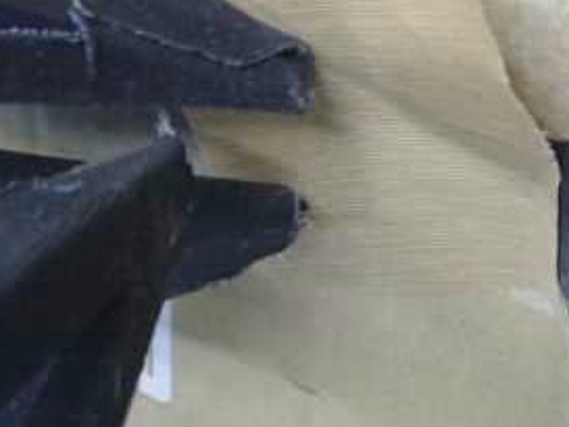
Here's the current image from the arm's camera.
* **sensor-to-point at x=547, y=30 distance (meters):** 0.155
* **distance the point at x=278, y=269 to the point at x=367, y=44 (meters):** 0.047
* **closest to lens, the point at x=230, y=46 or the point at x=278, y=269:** point at x=230, y=46
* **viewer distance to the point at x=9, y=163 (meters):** 0.193
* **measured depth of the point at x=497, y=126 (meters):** 0.163
